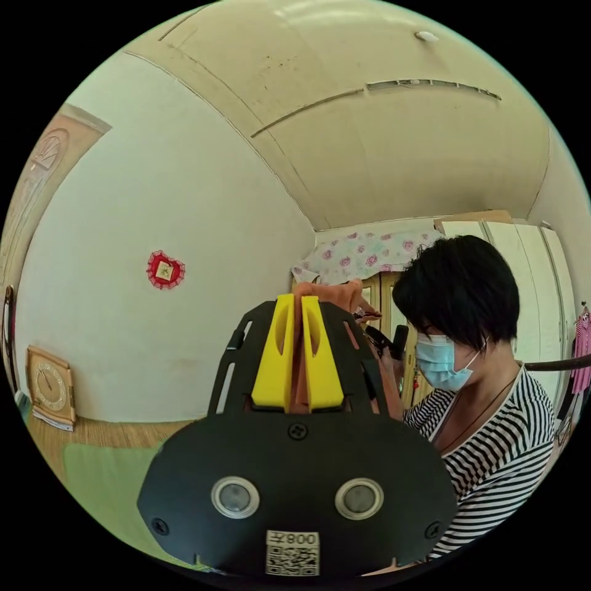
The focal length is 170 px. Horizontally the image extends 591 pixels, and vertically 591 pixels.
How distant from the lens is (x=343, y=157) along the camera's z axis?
1812 mm

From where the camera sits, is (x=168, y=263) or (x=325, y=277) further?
(x=325, y=277)

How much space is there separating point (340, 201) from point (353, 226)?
27.22 inches

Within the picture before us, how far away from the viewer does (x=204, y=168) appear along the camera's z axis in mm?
1243

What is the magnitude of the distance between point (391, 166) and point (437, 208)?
124.8 cm

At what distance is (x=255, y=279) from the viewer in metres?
1.919

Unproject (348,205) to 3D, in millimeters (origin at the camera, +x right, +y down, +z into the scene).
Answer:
(879, -1647, 2682)

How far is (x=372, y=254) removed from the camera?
6.364 feet

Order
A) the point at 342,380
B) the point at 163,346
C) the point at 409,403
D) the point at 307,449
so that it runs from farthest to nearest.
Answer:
the point at 409,403, the point at 163,346, the point at 342,380, the point at 307,449

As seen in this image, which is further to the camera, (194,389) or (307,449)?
(194,389)

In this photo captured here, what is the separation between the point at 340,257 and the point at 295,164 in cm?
151.3

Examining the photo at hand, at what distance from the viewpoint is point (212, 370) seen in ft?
4.540

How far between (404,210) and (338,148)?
1.605 meters

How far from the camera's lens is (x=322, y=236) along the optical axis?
3.400m

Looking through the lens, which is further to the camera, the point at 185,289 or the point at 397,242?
the point at 397,242

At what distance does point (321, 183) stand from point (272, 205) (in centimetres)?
88.5

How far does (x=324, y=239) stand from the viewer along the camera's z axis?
131.33 inches

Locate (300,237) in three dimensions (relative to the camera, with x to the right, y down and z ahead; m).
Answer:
(0.044, -1.086, 2.855)

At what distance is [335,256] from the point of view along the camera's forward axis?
2.264 metres

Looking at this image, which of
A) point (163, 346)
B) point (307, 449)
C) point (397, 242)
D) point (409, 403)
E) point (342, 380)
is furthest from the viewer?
point (397, 242)

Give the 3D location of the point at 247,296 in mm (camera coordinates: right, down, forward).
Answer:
(-540, -48, 1813)

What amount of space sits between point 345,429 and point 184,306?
1.462m

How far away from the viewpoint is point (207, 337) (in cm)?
137.5
